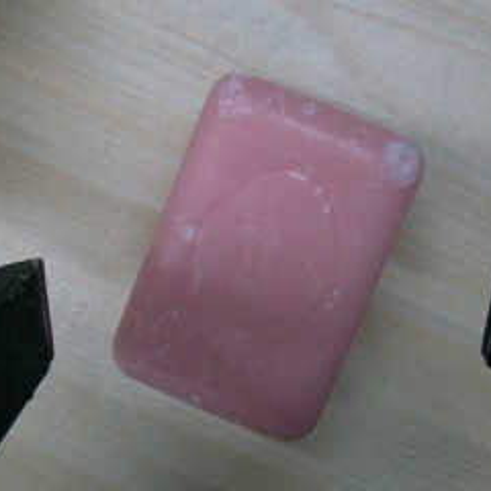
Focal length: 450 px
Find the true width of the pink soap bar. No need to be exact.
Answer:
0.05 metres
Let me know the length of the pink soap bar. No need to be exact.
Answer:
0.07 metres
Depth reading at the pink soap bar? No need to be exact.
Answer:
0.10 metres
